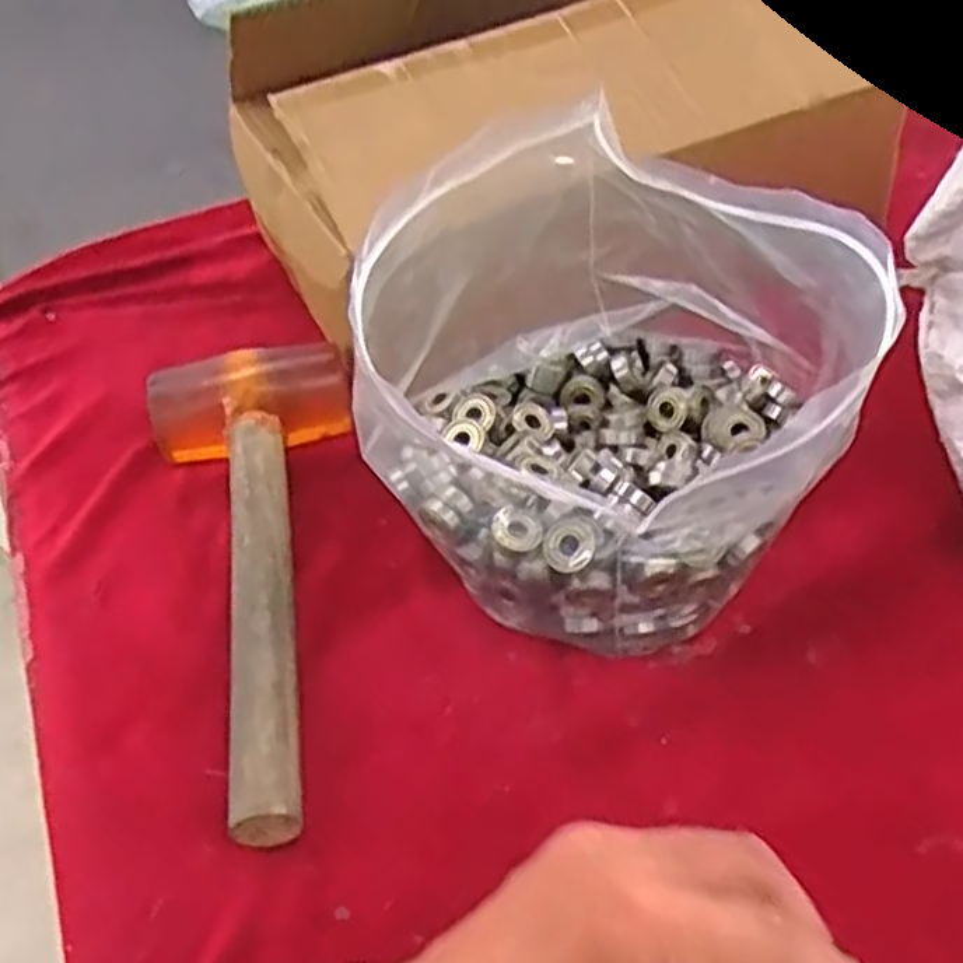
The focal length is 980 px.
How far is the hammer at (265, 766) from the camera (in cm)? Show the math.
Edge pixels: (207, 359), (298, 836)
Real size across the view ~ 23.2 cm
Size in pixels = sqrt((298 - 207)**2 + (836 - 359)**2) = 486 px
Depth = focal length * real size / size in pixels = 980 * 23.2 / 486 = 46.8 cm
